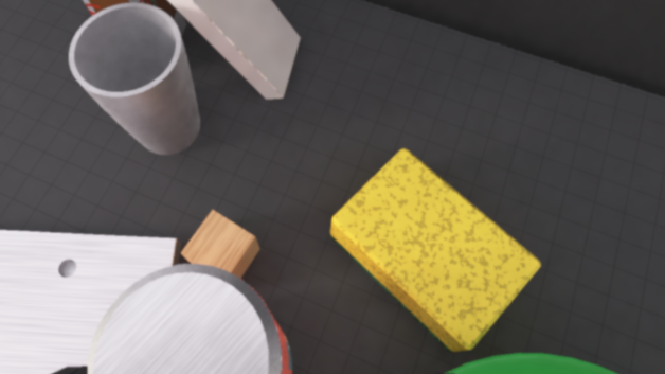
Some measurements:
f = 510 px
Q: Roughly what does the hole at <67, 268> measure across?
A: 1.1 cm.
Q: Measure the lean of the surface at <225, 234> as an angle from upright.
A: 90°.
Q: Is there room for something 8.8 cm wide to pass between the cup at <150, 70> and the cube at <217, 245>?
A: Nope.
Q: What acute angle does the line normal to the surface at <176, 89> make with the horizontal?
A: 4°.
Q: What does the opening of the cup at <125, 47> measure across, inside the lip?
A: 5.2 cm.
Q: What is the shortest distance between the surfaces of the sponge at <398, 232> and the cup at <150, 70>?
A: 10.3 cm.
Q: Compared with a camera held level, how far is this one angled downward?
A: 70°.
